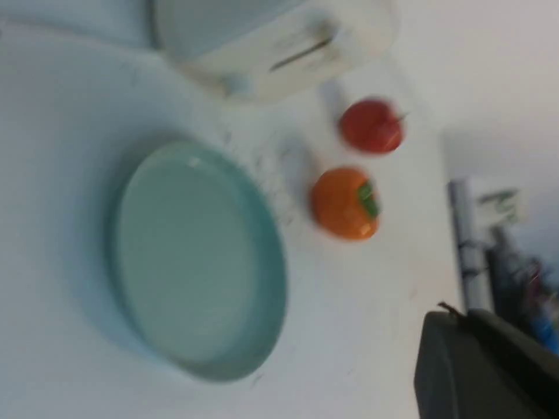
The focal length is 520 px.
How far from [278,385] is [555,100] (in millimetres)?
885

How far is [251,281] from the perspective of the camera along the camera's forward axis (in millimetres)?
450

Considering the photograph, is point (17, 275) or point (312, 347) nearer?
point (17, 275)

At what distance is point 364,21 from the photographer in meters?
0.394

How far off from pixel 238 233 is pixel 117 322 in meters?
0.154

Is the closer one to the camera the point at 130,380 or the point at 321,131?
the point at 130,380

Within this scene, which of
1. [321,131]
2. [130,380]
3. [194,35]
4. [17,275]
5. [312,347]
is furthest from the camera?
[321,131]

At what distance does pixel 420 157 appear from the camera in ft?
3.375

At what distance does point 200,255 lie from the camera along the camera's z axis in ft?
1.312

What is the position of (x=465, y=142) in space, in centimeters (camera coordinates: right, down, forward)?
(40.8, -14.7, 118.5)

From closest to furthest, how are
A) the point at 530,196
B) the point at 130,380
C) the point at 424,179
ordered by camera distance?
the point at 130,380 < the point at 424,179 < the point at 530,196

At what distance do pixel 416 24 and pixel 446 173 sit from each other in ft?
1.499

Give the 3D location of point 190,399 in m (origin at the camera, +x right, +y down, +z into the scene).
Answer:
(-0.063, 0.133, 0.364)

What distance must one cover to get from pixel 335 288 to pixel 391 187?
11.72 inches

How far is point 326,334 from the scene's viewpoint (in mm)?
568

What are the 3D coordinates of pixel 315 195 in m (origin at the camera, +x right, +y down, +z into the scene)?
(0.038, -0.015, 0.565)

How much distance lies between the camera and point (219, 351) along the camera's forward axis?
15.33 inches

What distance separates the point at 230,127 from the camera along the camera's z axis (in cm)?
49.9

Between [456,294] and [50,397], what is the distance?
3.017ft

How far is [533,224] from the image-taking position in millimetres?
1467

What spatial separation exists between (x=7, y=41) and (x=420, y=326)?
2.341 feet

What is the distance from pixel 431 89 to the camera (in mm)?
1051

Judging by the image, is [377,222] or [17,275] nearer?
[17,275]
